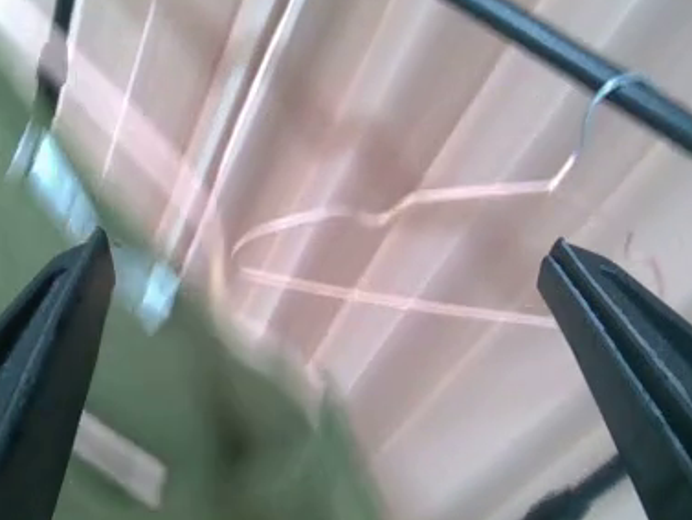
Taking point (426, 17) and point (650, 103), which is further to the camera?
point (426, 17)

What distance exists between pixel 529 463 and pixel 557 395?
116mm

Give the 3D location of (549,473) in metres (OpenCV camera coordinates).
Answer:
(0.253, 0.266, 0.766)

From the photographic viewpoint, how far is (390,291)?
2.533 feet

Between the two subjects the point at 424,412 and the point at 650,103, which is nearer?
the point at 650,103

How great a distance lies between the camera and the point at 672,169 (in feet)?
1.90

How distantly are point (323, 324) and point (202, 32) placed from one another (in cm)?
40.7

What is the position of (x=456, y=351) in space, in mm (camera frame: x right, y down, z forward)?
(135, 115, 761)

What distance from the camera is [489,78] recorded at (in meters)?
0.61

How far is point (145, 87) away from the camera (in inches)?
31.50

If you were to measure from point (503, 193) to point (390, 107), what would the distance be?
152mm

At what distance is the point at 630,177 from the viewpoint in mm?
596

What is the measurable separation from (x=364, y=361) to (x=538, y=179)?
0.34 metres

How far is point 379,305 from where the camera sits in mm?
794

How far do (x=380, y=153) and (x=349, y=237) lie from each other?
0.12 meters

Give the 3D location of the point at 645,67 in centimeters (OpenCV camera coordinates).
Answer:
(25.9, -16.7, 55.8)

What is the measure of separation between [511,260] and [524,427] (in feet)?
0.73

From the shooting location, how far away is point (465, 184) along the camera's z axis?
0.67m

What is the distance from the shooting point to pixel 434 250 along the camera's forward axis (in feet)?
2.35

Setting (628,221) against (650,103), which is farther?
(628,221)

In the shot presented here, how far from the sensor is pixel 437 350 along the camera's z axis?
0.77m
